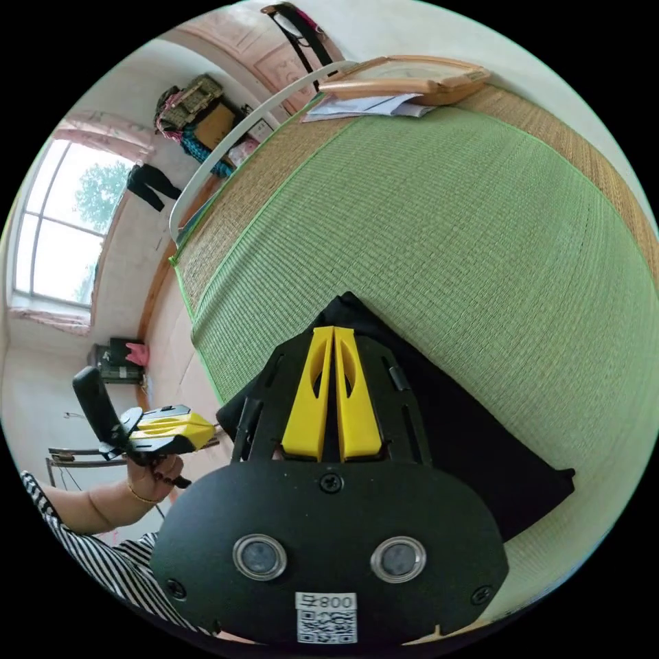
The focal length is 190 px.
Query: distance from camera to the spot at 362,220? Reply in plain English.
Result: From the lens, the spot at 362,220 is about 33.8 cm away.
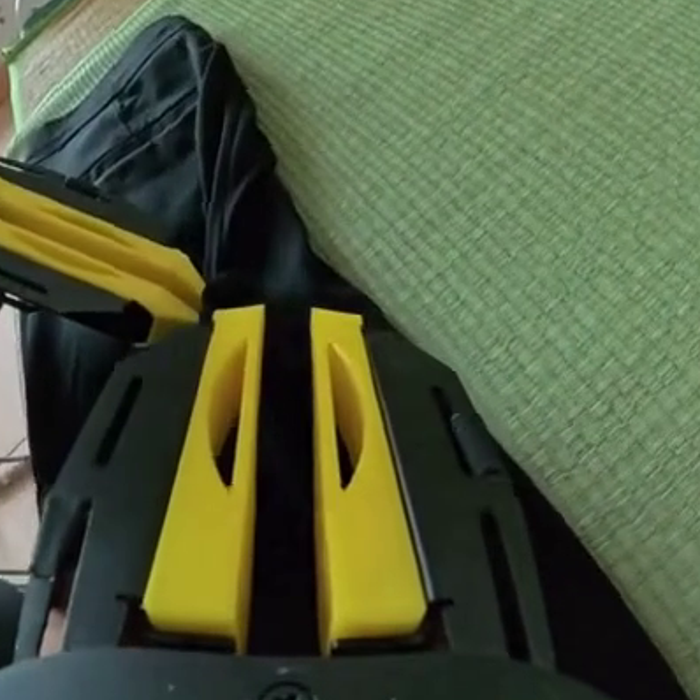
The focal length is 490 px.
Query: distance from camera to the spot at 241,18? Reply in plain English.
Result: From the lens, the spot at 241,18 is about 47.9 cm away.
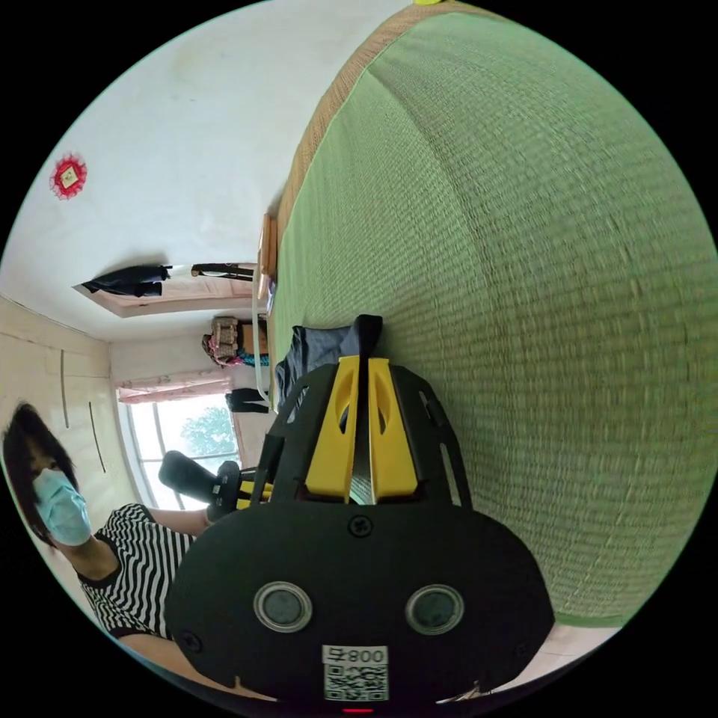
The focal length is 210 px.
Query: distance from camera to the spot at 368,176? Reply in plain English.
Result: From the lens, the spot at 368,176 is about 24.0 cm away.
